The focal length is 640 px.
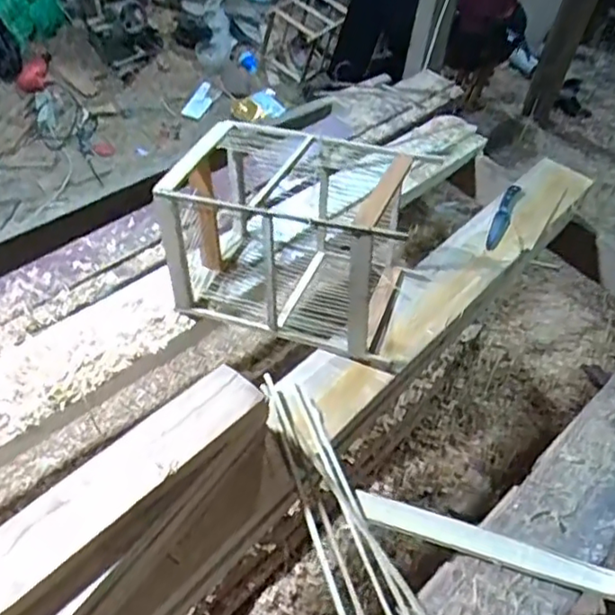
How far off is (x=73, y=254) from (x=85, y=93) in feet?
4.815

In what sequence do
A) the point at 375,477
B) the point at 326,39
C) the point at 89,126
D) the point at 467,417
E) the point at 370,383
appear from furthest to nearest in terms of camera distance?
1. the point at 326,39
2. the point at 89,126
3. the point at 467,417
4. the point at 375,477
5. the point at 370,383

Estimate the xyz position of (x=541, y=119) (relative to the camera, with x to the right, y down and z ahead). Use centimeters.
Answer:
(93.5, -75.1, 260.5)

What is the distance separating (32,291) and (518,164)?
189.0cm

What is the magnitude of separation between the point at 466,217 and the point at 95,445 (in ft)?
4.433

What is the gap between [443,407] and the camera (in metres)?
1.411

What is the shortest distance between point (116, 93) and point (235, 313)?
5.398ft

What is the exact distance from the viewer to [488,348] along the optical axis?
154.5cm

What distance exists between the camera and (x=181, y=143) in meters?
2.235

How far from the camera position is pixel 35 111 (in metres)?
2.233

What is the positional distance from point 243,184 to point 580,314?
138.1 cm

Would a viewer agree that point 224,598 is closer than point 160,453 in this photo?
No

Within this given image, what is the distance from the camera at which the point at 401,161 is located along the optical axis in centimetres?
83.4

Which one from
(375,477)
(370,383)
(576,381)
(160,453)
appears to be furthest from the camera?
(576,381)

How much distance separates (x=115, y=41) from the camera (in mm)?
2352

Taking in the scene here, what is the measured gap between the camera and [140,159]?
215.0cm

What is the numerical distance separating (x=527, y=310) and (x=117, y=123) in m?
1.493

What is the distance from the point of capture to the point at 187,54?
2.419m

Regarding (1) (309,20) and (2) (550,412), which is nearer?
(2) (550,412)

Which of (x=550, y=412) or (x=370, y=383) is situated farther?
(x=550, y=412)

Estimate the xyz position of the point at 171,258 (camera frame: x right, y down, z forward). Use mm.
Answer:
(-197, -71, 931)

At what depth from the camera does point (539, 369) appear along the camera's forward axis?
162.5 centimetres

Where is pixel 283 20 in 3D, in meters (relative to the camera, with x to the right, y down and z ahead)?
(-0.092, -1.101, 2.502)
